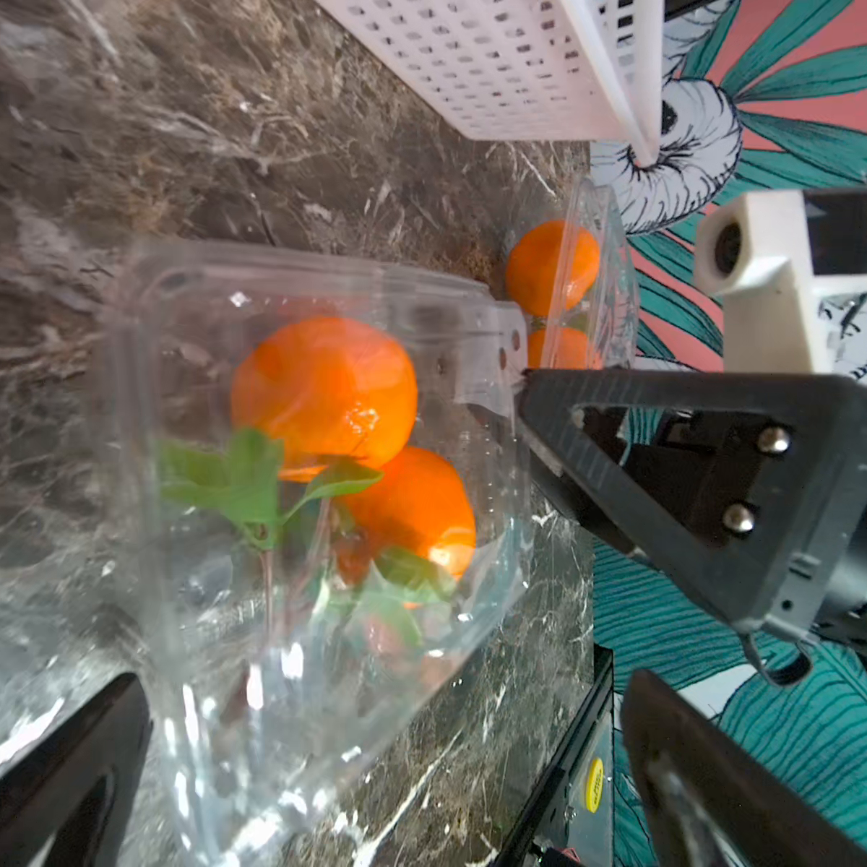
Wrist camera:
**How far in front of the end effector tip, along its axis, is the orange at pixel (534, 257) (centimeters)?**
Something like 28 cm.

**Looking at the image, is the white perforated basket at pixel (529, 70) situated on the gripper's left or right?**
Going by the photo, right.

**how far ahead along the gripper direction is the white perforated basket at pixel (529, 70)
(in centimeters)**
Roughly 19 cm.

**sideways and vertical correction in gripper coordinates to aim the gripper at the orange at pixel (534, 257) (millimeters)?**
Move 105 mm to the right and 32 mm up.

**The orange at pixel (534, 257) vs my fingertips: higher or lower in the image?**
In the image, the orange at pixel (534, 257) appears higher than the fingertips.

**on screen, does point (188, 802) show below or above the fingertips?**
Point (188, 802) appears below the fingertips in the picture.

